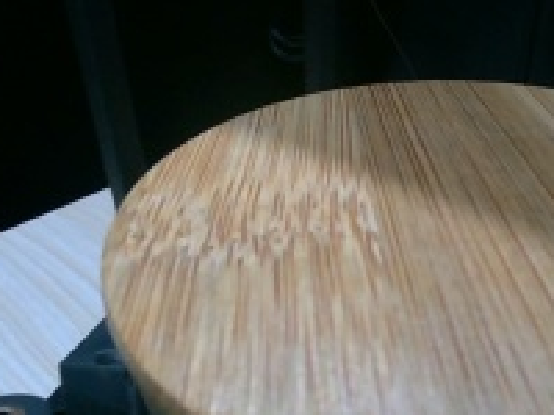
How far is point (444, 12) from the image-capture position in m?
1.519

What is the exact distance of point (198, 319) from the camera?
64mm

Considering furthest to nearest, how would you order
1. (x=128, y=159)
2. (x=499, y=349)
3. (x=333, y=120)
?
(x=128, y=159) > (x=333, y=120) > (x=499, y=349)

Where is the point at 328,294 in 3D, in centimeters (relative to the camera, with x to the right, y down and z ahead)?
(0.6, 1.0, 6.6)

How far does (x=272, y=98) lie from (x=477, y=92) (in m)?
1.625

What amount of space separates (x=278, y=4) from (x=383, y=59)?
0.308 metres

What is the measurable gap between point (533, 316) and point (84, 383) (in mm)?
59

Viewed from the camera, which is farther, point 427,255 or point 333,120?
point 333,120

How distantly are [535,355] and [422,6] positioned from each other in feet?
5.309

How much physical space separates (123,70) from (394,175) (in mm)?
132

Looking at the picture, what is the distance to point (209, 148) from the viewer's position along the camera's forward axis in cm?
10.1

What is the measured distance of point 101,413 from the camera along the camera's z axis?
0.272 feet

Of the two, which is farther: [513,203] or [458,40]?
[458,40]

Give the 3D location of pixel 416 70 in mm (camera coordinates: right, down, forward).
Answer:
(381, -372, 1626)

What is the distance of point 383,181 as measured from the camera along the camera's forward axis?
0.287ft

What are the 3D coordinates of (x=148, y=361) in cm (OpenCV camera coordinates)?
(-1.2, 1.5, 6.0)

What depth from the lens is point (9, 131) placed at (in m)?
1.140

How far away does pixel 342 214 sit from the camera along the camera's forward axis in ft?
0.263

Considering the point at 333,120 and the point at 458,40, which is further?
the point at 458,40

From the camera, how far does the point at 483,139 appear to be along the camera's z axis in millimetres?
98

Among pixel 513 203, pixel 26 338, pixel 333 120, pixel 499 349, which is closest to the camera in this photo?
pixel 499 349

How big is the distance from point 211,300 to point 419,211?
3.0cm

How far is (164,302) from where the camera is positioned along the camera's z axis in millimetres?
67
